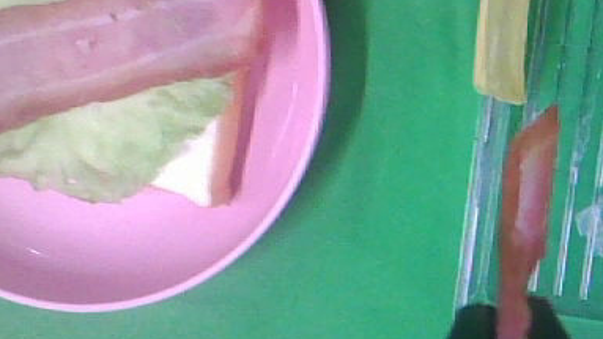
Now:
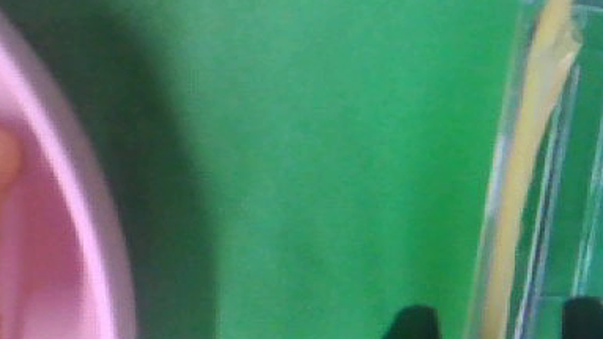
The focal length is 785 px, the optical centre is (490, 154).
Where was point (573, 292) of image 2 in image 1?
[562, 40]
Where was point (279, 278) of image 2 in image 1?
[401, 34]
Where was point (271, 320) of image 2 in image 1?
[397, 58]
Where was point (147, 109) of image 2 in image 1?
out of view
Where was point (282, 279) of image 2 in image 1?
[402, 35]
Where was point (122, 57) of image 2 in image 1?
out of view
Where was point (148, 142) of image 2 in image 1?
out of view
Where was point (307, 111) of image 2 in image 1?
out of view
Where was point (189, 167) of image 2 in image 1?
out of view
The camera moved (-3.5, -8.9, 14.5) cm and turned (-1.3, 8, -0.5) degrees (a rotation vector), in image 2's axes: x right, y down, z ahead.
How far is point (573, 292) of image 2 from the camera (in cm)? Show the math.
In image 1: (562, 40)
Lens distortion: small
Without the rotation = (562, 40) rotated by (1.3, -8, 0.5) degrees = (453, 22)
Shift in y = 22 - 292 = -270 px
Pixels from centre = 22 - 154 = -132 px
Depth = (focal length * move down - pixels from centre * move ahead) / shift = (785 * (-8.9) - (-132) * 14.5) / (-270) = (-6986.5 - (-1914)) / (-270) = -5072.5 / (-270) = 18.8 cm
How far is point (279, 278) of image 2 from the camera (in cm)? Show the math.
In image 1: (401, 34)
Lens distortion: small
Without the rotation = (401, 34) rotated by (1.3, -8, 0.5) degrees = (288, 11)
Shift in y = 11 - 278 = -267 px
Pixels from centre = 11 - 154 = -143 px
Depth = (focal length * move down - pixels from centre * move ahead) / shift = (785 * (-8.9) - (-143) * 14.5) / (-267) = (-6986.5 - (-2073.5)) / (-267) = -4913 / (-267) = 18.4 cm
